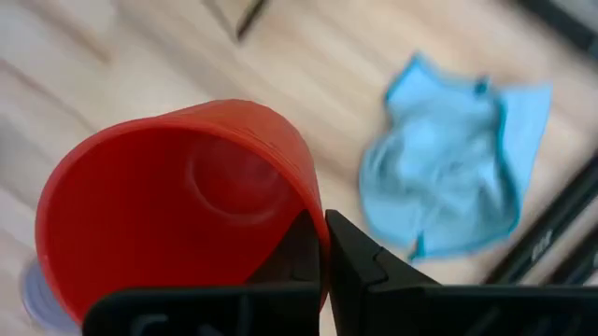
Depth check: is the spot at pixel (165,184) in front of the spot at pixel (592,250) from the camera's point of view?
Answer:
Yep.
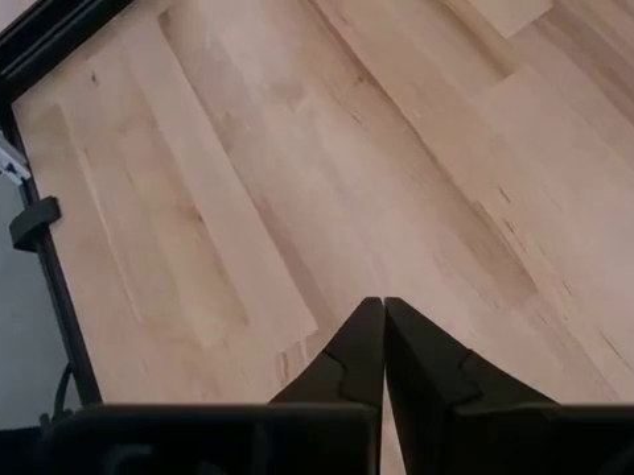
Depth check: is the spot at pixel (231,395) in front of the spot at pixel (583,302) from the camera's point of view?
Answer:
Nope.
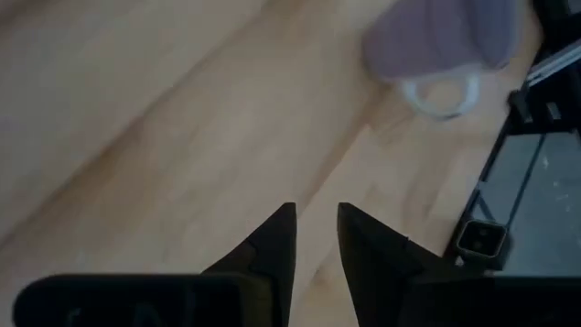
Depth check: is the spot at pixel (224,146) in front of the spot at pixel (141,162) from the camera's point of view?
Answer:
Nope.
